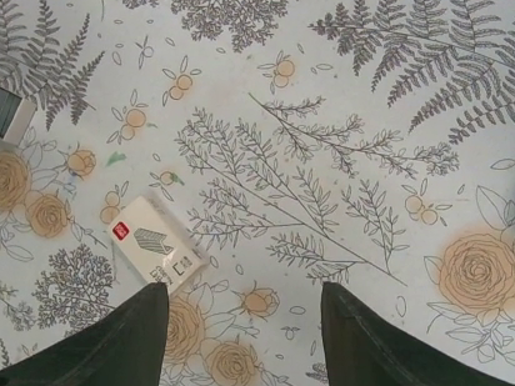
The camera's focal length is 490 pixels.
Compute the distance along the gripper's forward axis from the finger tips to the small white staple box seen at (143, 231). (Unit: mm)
Still 95mm.
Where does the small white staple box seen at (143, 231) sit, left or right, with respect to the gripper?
Left, judging by the image.
